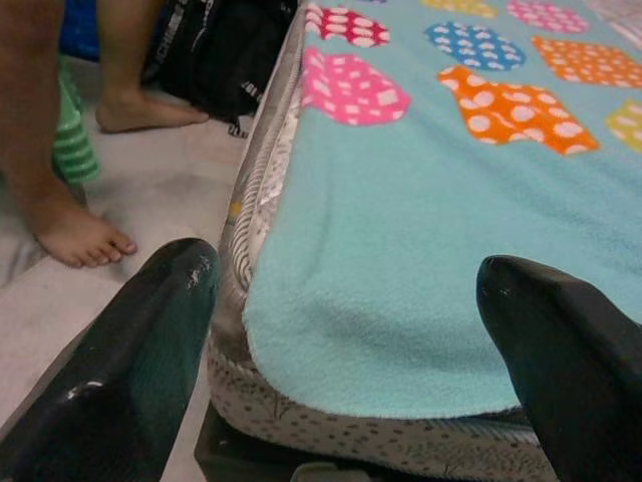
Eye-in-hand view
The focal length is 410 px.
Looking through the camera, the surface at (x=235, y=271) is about 25.2 cm away.
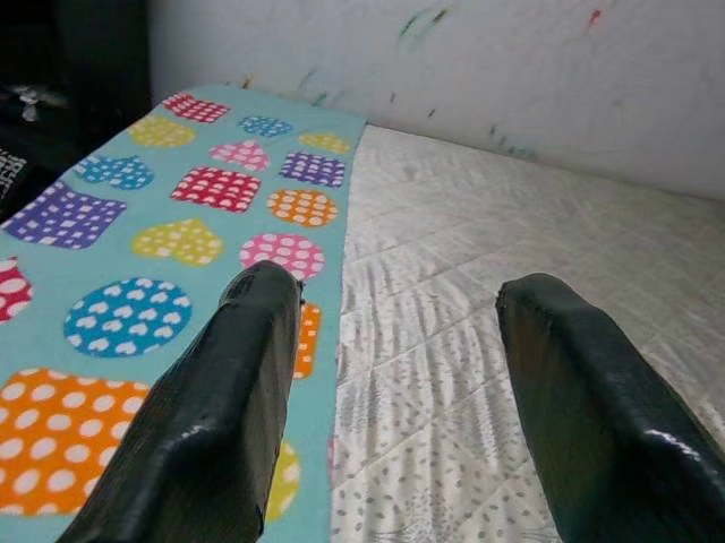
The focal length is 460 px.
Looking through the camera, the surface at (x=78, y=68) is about 96.8 cm away.
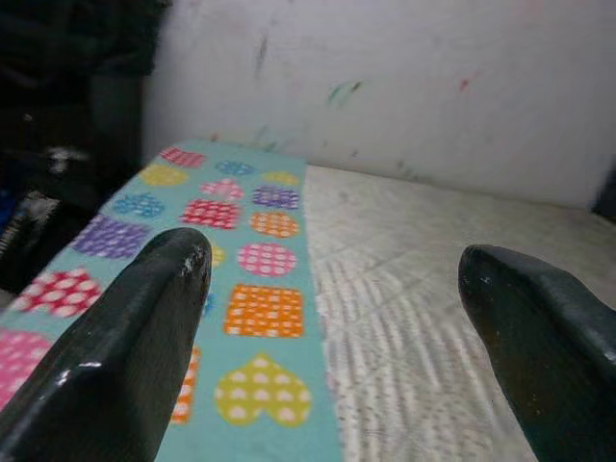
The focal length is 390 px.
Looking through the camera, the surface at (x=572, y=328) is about 6.3 cm away.
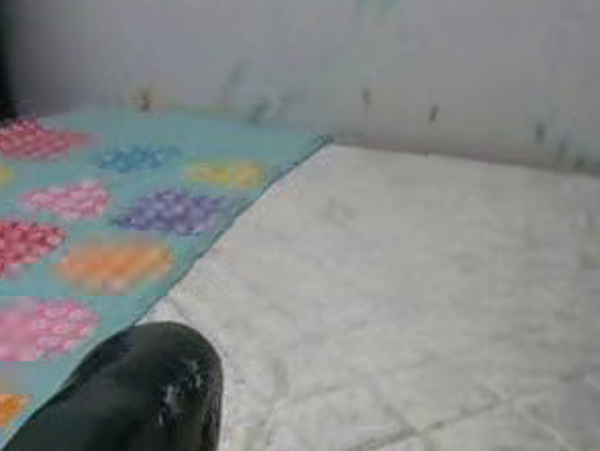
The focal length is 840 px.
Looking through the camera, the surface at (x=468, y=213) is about 119.5 cm away.
